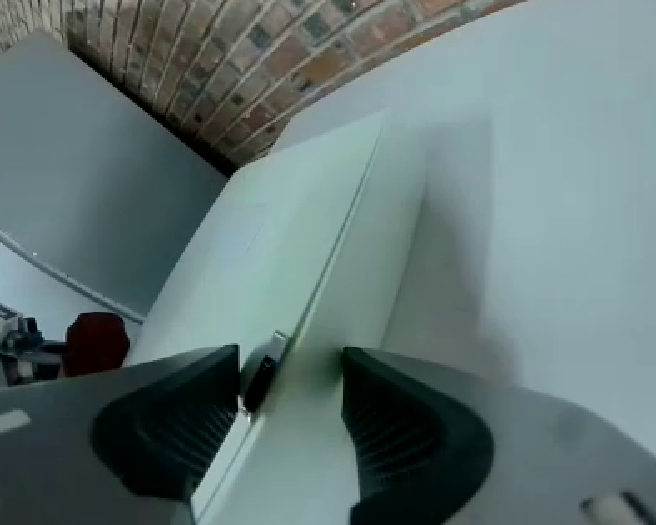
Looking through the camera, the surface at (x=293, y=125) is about 18.1 in away.
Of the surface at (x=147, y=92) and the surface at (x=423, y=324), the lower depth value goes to the surface at (x=423, y=324).
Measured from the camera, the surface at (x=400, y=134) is 5.2 in away.
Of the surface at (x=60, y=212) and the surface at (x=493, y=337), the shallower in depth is the surface at (x=493, y=337).
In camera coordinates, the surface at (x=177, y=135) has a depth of 26.8 in.
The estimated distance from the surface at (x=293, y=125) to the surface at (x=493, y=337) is 19.4 in.
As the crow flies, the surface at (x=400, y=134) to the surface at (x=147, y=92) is 33.0 in.
